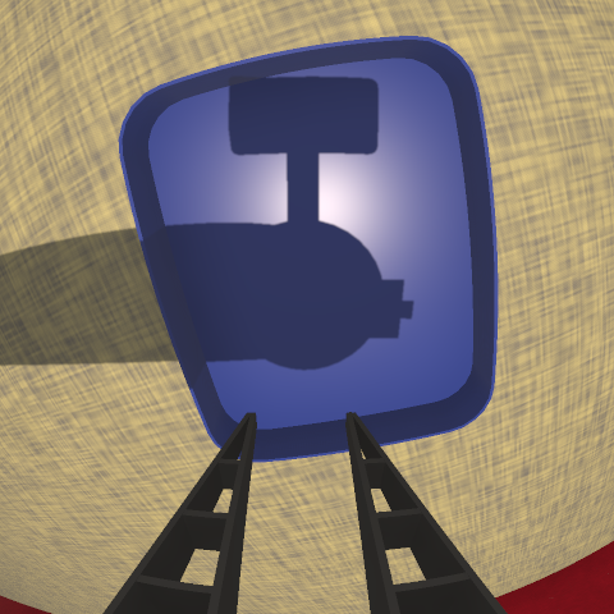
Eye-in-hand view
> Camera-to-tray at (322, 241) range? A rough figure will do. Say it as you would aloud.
twenty centimetres
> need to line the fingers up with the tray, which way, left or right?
right
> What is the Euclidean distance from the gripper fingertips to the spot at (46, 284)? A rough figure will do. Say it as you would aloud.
twenty-one centimetres
